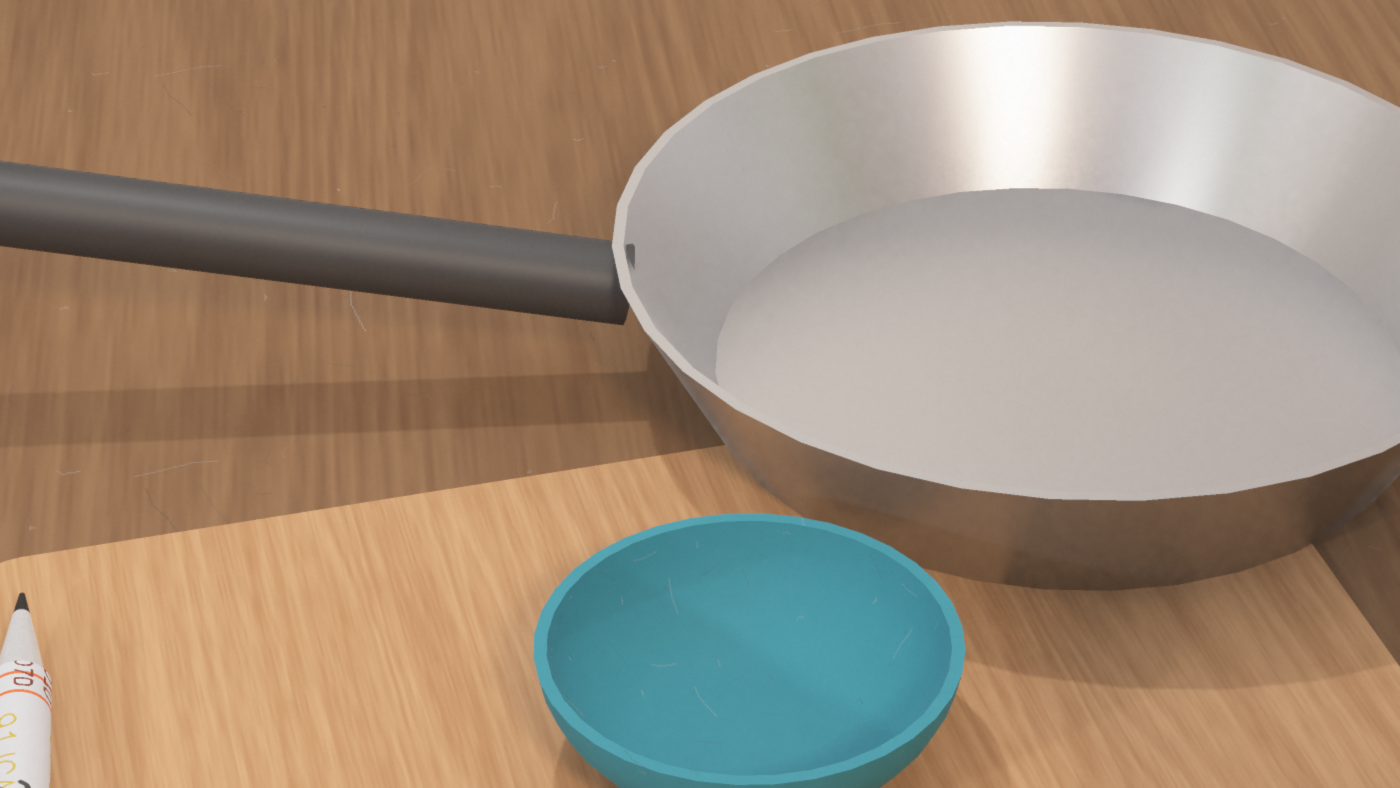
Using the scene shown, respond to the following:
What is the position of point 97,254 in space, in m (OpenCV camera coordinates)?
(-0.155, -0.036, 0.804)

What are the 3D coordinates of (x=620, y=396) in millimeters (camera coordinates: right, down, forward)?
(-21, 1, 845)

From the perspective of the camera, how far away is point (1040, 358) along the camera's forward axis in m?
0.849

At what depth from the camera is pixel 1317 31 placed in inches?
40.02

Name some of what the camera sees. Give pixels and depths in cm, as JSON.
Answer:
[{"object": "pan", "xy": [946, 289], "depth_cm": 87.8}]

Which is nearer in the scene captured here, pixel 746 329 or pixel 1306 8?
pixel 746 329

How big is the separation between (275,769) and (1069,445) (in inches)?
9.00

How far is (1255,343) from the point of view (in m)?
0.854

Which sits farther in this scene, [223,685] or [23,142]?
[23,142]

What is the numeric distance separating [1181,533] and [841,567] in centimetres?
8.2

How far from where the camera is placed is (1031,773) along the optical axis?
715 millimetres

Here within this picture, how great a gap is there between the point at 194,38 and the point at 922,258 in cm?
27.2

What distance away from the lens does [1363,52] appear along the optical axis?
3.295ft

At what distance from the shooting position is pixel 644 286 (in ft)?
2.684

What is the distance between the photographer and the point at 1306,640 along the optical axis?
75.4 centimetres

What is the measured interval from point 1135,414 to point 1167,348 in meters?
0.034

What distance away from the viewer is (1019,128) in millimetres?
923
